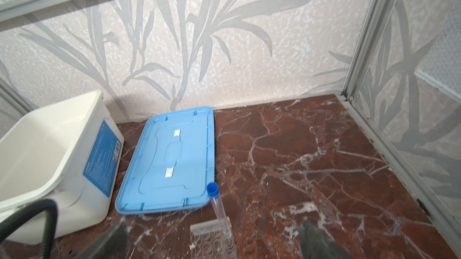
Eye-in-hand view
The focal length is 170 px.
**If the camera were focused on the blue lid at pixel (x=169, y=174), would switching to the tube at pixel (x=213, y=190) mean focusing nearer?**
yes

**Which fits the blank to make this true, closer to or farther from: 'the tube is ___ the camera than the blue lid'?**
closer to

